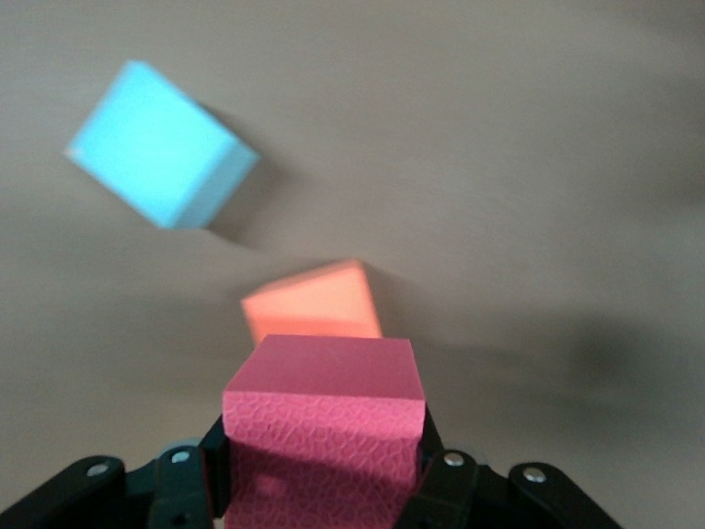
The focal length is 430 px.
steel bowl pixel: No steel bowl in view
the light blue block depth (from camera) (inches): 8
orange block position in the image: (312, 309)
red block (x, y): (326, 424)
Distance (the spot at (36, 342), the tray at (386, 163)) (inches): Not in view
